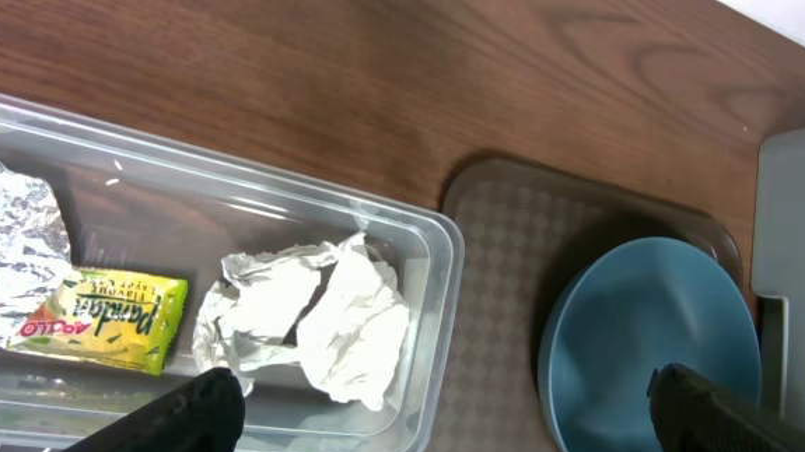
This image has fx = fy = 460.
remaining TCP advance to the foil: 0.15 m
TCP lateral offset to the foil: left 0.23 m
